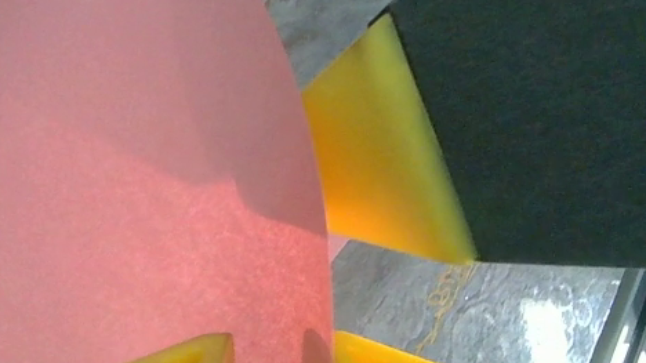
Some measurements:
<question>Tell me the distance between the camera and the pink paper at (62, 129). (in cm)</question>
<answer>13.8 cm or so.</answer>
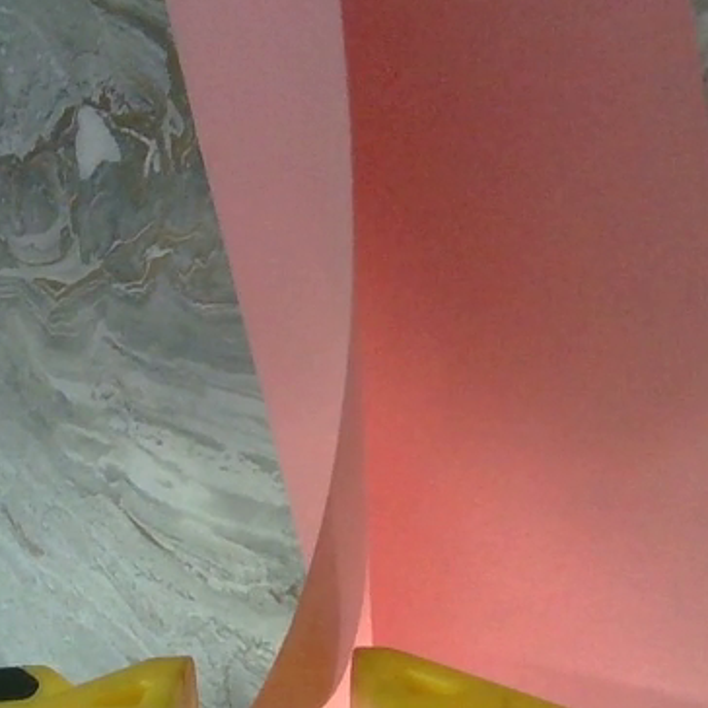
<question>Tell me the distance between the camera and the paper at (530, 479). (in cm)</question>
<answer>12.9 cm or so.</answer>
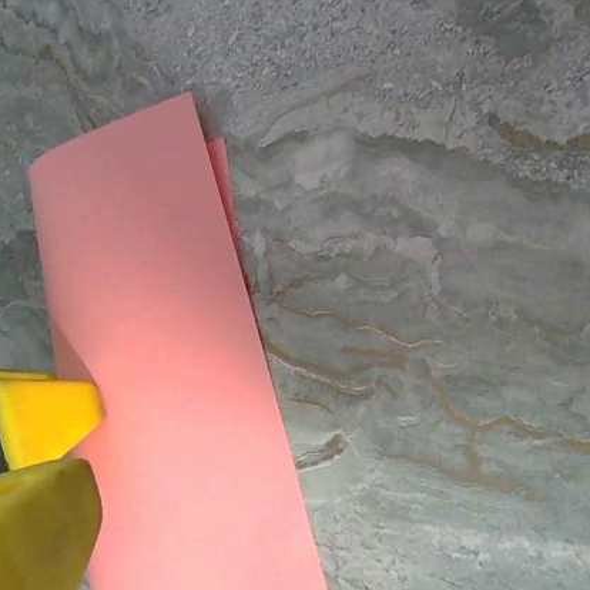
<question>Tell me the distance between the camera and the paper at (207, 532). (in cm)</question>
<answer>21.0 cm or so.</answer>
